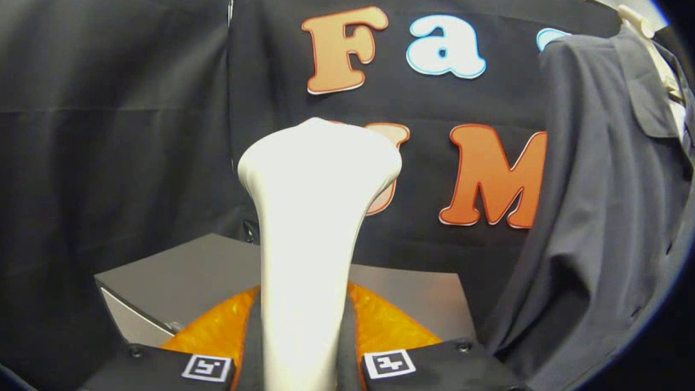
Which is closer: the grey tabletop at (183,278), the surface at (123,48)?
the grey tabletop at (183,278)
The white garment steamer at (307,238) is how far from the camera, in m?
about 0.124 m
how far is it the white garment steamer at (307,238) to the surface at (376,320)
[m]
about 0.053 m
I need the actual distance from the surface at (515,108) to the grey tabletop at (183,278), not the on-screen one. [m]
about 0.931 m
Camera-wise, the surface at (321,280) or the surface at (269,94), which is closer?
the surface at (321,280)
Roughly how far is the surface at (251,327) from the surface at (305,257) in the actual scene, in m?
about 0.043 m
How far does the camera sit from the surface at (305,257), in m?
about 0.120 m
